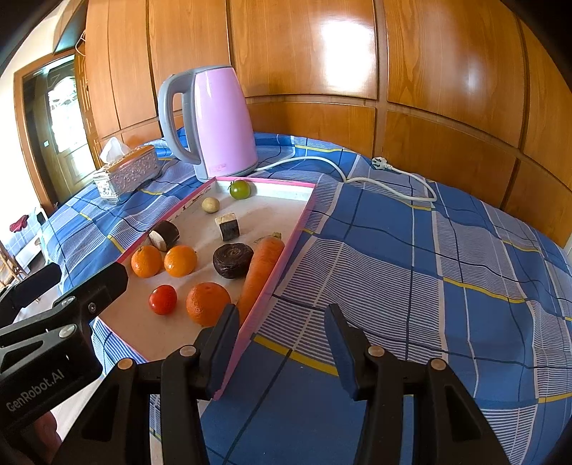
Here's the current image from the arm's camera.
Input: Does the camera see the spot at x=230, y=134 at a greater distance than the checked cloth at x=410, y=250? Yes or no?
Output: yes
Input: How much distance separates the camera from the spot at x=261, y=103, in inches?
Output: Depth: 19.3 in.
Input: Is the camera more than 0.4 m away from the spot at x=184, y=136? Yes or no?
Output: yes
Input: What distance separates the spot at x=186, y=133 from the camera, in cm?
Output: 35.0 cm.
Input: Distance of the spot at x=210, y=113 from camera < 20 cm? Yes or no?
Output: no
